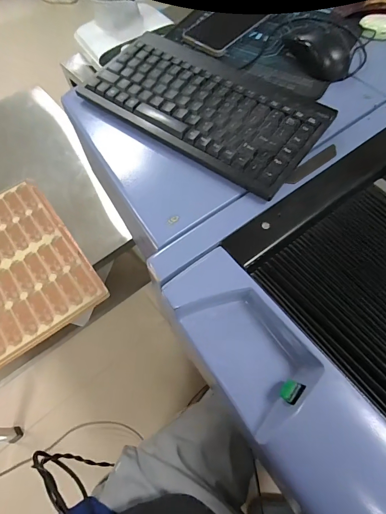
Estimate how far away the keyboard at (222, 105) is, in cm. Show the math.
Edge pixels: (115, 57), (303, 159)
Real size ≈ 26.3 cm
Size in pixels = √((303 − 115)² + (159 − 57)²) = 214 px
Focal length ≈ 330 px
Depth = focal length × real size / size in pixels = 330 × 26.3 / 214 = 40.6 cm
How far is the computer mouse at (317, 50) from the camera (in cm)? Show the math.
Edge pixels: (285, 47), (351, 48)
Real size ≈ 9.1 cm
Size in pixels = √((351 − 285)² + (48 − 47)²) = 66 px
Depth = focal length × real size / size in pixels = 330 × 9.1 / 66 = 45.5 cm
